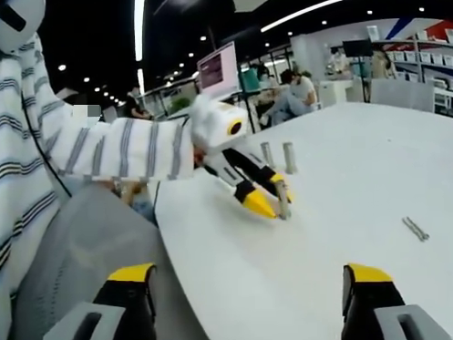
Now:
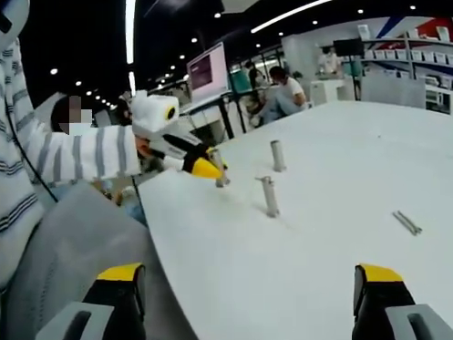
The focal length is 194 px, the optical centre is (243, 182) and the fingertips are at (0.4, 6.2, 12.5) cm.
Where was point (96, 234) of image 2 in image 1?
[106, 232]
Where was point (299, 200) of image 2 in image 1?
[310, 204]
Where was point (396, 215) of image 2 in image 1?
[404, 221]
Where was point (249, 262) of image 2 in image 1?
[260, 265]
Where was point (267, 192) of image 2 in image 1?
[280, 195]
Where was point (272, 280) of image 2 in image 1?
[282, 284]
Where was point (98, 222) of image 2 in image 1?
[109, 220]
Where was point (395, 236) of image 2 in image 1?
[403, 242]
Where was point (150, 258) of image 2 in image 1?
[161, 257]
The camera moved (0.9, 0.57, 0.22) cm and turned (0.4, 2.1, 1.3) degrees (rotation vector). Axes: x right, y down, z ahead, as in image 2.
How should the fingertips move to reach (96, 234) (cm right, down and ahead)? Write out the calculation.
In image 1: (106, 232)
Lens distortion: too large to triangulate
Estimated depth ≈ 21.8 cm
Right of the camera ≈ -21.9 cm
Down from the camera ≈ 7.7 cm
Offset = (right, down, depth) − fingertips = (-21.9, 7.7, 21.8) − (0.4, 6.2, 12.5) = (-22.3, 1.5, 9.3) cm
Between the fingers? no
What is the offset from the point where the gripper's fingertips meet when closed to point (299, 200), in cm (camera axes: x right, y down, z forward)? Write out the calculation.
In image 1: (310, 204)
Lens distortion: small
With the camera's turn undone = (310, 204) rotated by (-0.4, -2.1, -1.3) degrees = (303, 204)
Parallax in x = 303 − 299 = 4 px, too small to triangulate
Estimated depth ≈ 30.2 cm
Right of the camera ≈ 8.9 cm
Down from the camera ≈ 3.0 cm
Offset = (right, down, depth) − fingertips = (8.9, 3.0, 30.2) − (0.4, 6.2, 12.5) = (8.5, -3.2, 17.7) cm
Between the fingers? no
